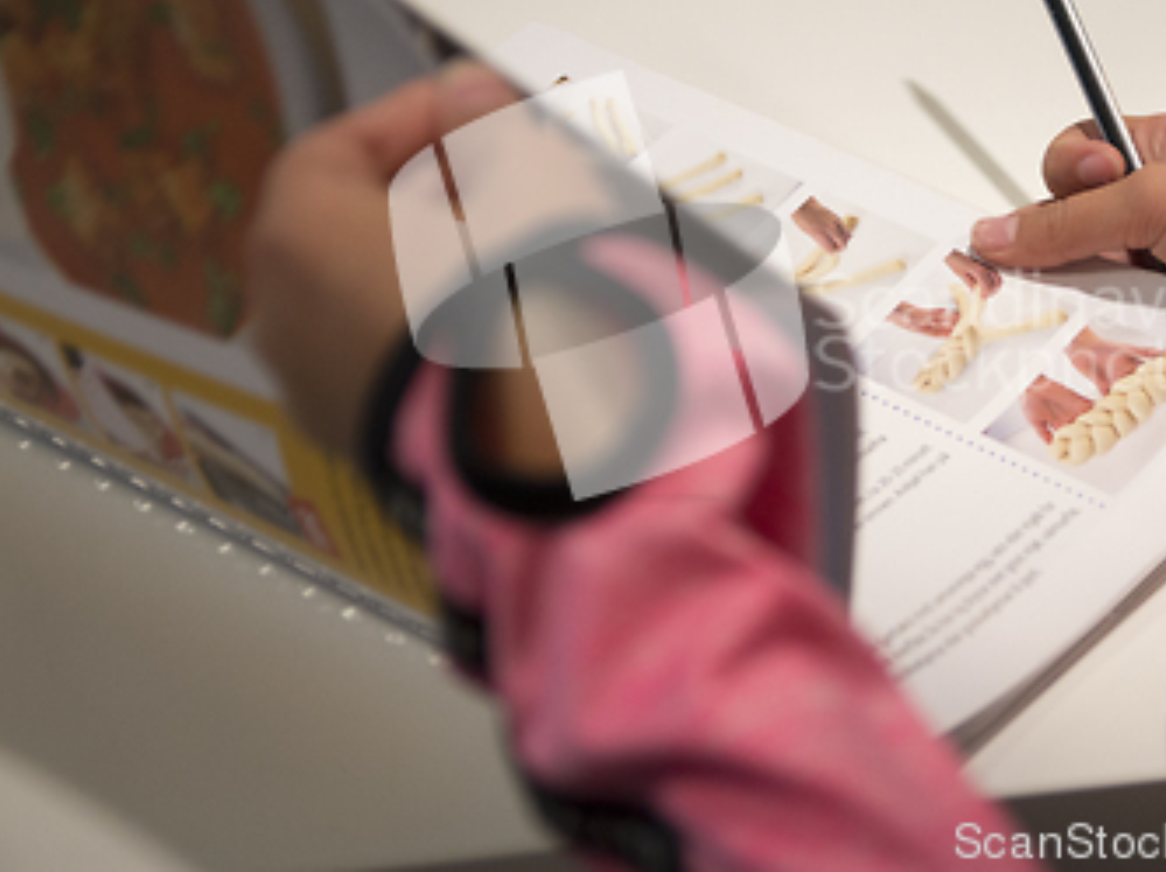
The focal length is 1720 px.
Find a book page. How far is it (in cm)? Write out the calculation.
Position in the image: (975, 443)
Endpoints: (526, 29), (1157, 569)
Span in the image = √((1157 − 526)² + (569 − 29)²) = 831 px
Real span ≈ 23.3 cm
Distance from the camera = focal length × real span / span in the image = 1720 × 23.3 / 831 = 48.2 cm
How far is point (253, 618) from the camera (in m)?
0.457
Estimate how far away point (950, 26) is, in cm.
65.0
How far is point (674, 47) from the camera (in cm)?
63.2
